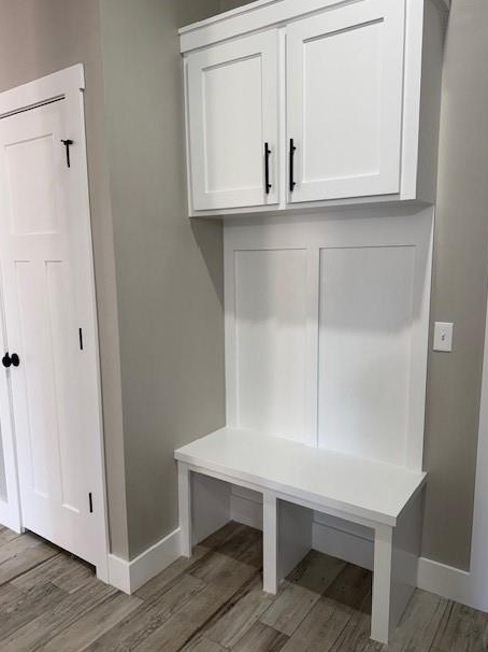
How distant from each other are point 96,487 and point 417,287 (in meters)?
1.58

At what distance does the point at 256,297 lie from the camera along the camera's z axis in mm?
2431

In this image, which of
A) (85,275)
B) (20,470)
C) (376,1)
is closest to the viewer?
(376,1)

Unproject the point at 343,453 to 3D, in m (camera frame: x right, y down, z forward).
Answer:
(0.45, 0.58, 2.26)

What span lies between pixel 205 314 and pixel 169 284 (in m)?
0.30

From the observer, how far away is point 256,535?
101 inches

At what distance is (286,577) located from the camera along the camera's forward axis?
222 cm

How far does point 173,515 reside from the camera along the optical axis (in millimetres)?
2319

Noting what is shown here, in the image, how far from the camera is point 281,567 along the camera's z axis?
2.15m

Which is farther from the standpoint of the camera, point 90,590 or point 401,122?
point 90,590

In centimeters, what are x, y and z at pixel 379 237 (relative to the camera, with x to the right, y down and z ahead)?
(56, -36, 204)

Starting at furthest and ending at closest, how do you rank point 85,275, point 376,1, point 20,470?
point 20,470 → point 85,275 → point 376,1

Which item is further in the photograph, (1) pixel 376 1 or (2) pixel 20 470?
(2) pixel 20 470

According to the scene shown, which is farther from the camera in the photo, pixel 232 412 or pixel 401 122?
pixel 232 412

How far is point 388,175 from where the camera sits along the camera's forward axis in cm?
170

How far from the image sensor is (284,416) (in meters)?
2.43

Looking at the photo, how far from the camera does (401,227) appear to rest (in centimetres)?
198

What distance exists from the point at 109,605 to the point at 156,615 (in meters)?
0.21

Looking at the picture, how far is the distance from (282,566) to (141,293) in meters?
1.33

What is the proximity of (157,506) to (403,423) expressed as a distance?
114 cm

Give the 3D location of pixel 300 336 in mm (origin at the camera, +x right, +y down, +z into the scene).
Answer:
(264, 48, 2327)

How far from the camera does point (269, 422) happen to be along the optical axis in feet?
8.16

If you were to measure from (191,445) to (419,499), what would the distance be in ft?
3.38
